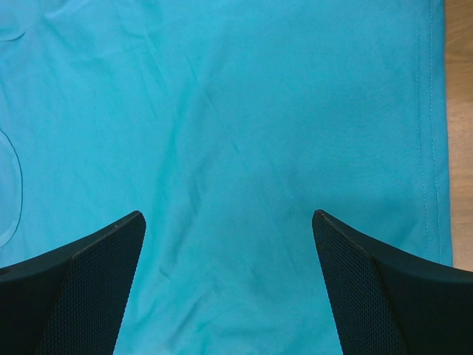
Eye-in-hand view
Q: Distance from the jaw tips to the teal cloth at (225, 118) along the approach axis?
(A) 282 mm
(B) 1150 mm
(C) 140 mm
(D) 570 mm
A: C
